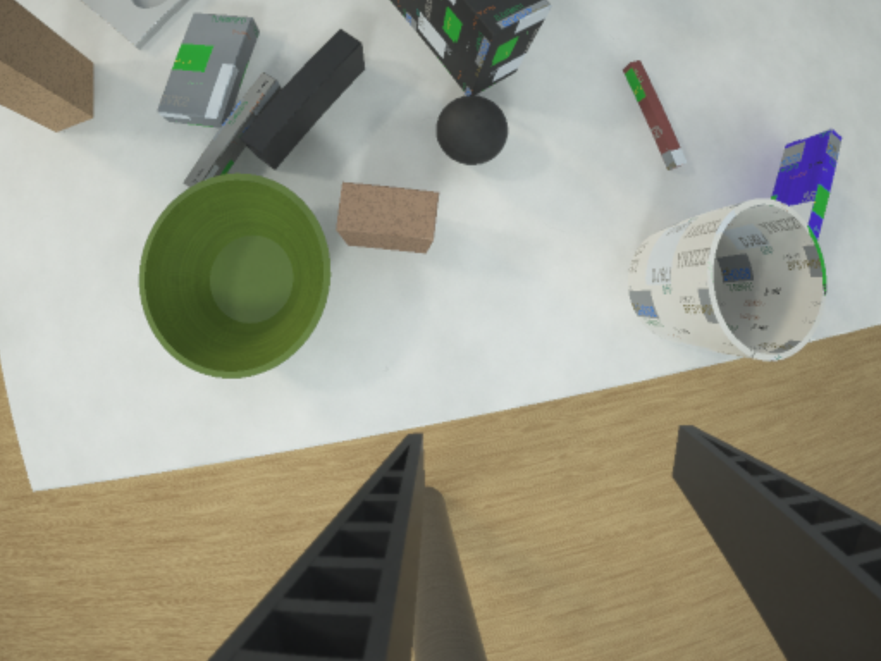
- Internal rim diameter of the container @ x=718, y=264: 7 cm
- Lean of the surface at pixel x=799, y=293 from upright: 0 degrees
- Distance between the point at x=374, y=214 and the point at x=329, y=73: 9 cm
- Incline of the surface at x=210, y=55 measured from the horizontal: 0 degrees
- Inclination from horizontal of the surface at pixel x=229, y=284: 0 degrees
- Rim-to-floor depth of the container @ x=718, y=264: 9 cm
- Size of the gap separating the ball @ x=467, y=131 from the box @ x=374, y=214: 3 cm
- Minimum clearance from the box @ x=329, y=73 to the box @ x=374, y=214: 5 cm
